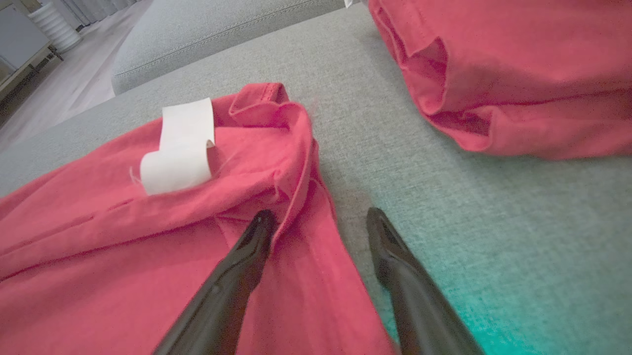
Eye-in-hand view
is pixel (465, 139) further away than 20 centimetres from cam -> no
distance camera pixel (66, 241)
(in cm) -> approximately 9.8 centimetres
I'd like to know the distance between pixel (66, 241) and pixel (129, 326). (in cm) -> approximately 4.5 centimetres
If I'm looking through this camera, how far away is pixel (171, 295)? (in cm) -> approximately 9.7 centimetres
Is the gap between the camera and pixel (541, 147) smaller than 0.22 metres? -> yes
